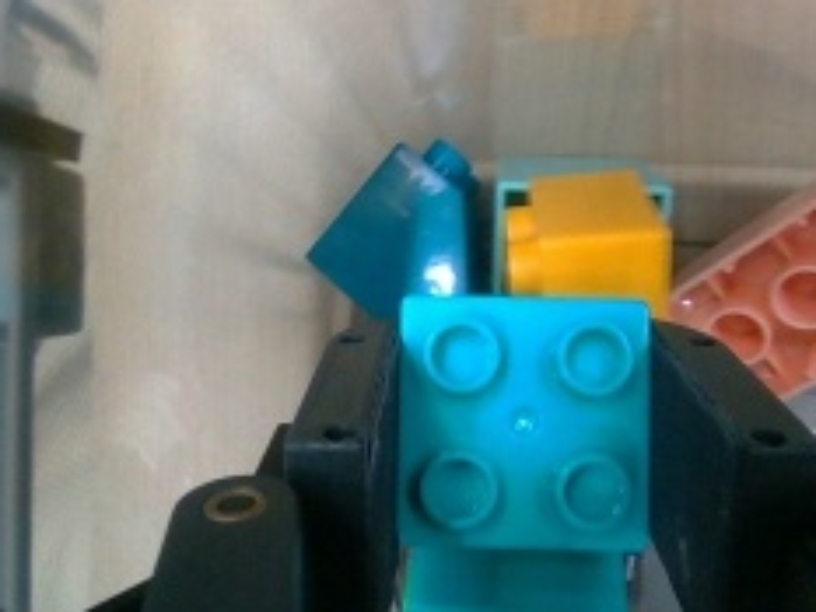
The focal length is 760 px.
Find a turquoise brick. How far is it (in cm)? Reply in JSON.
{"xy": [523, 379], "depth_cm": 10.0}
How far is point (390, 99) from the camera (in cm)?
17.6
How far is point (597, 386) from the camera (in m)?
0.098
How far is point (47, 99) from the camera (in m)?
0.180
